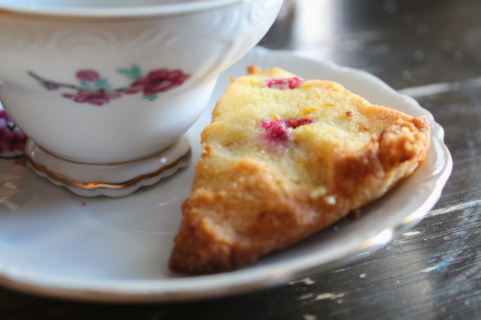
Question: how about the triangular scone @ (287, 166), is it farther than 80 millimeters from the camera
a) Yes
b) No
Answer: a

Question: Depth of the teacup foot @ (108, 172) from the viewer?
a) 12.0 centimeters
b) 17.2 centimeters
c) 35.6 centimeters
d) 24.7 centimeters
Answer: b

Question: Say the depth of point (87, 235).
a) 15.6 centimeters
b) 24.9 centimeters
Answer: a

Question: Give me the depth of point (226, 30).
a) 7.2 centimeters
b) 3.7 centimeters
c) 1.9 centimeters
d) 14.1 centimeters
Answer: d

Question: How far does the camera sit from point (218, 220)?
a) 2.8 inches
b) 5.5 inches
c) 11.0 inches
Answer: b

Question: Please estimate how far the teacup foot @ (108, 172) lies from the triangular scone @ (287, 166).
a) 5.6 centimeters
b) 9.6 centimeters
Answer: a

